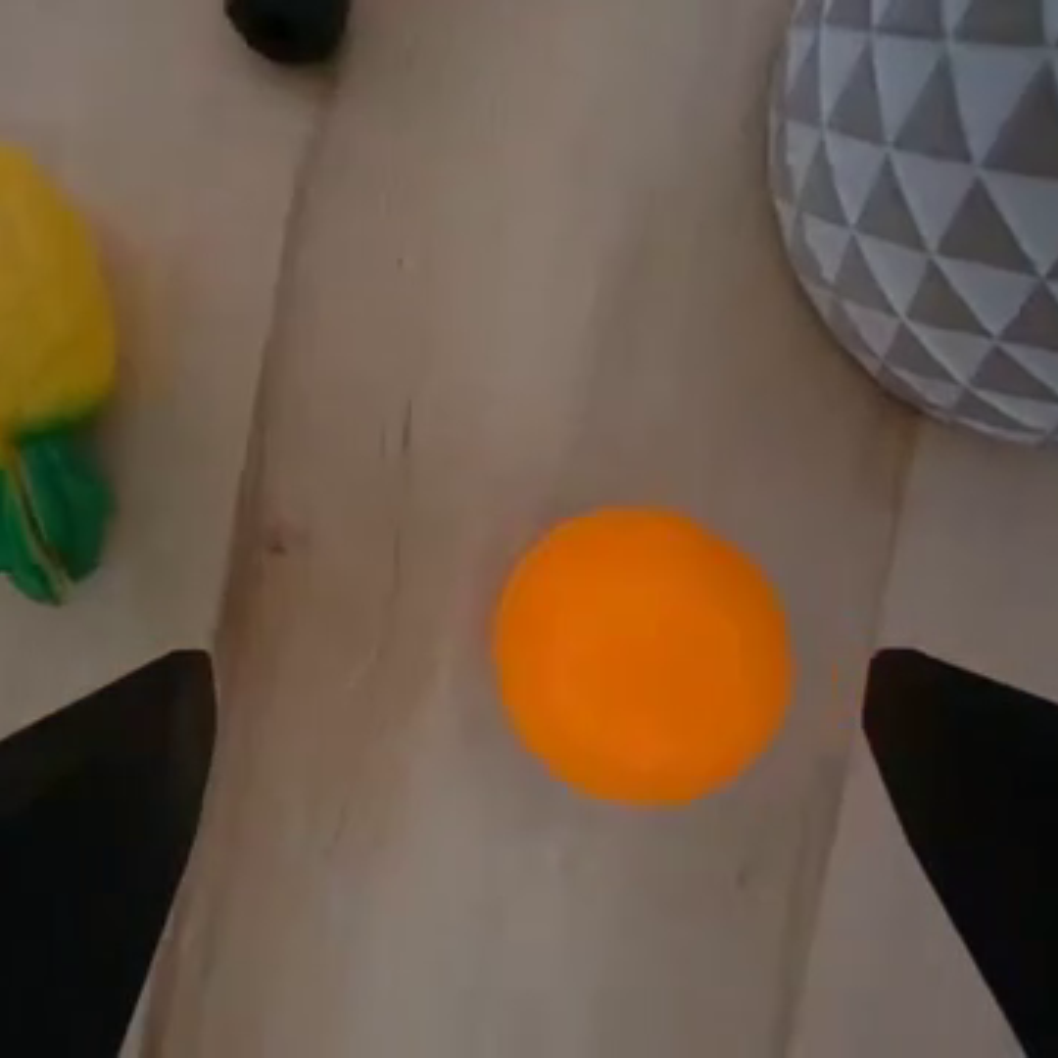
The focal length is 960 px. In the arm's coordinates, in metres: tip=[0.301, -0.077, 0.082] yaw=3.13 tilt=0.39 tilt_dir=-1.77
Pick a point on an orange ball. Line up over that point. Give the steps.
Orange ball: at (648, 653)
Going straight down, the gripper lands at: (494, 657)
Offset right in the picture ≈ 0.024 m
Offset up in the picture ≈ 0.001 m
Picture right, in the arm's axes = (cos(yaw), sin(yaw)) = (cos(3.13), sin(3.13)) = (-1.000, 0.012)
Picture up, in the arm's axes = (-sin(yaw), cos(yaw)) = (-0.012, -1.000)
Move = offset right · picture right + offset up · picture up = 0.024 · (-1.000, 0.012) + 0.001 · (-0.012, -1.000) = (-0.024, -0.001) m
Target = tip + move = (0.301, -0.077) + (-0.024, -0.001) = (0.277, -0.078) m
Length of the move = √((-0.024)² + (-0.001)²) = 0.024 m
Lined up before the move (within 0.02 m)? 0.024 ≥ 0.02, so no
